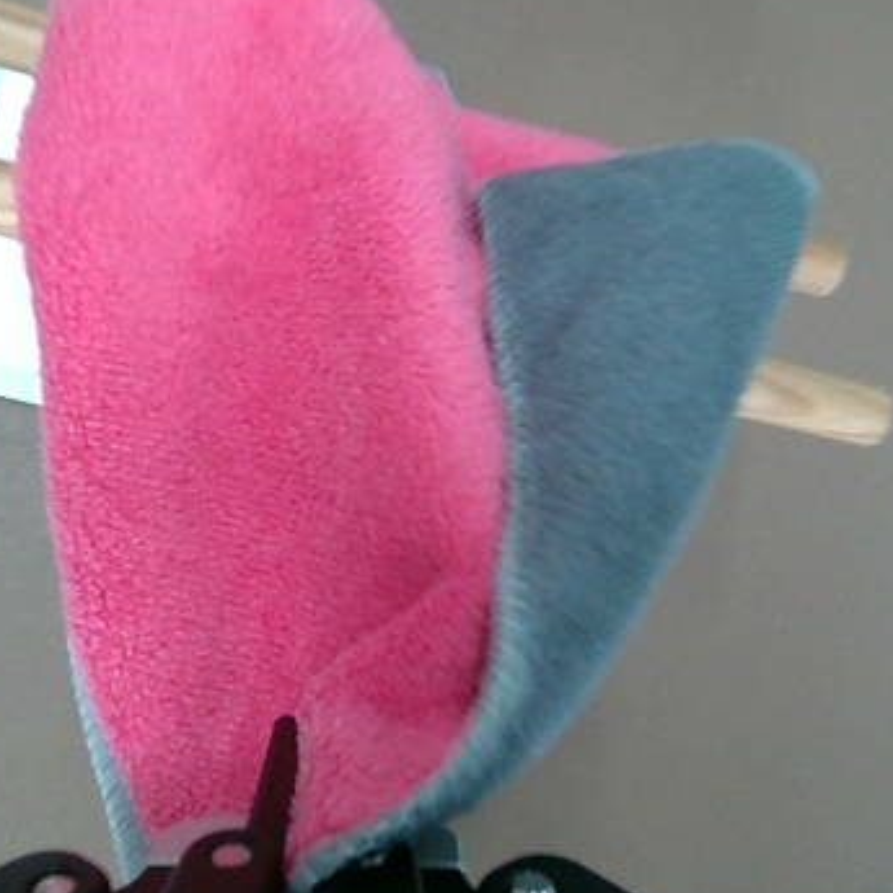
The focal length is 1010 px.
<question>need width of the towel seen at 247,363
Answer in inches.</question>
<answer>4</answer>
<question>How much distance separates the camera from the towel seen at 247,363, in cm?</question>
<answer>17</answer>
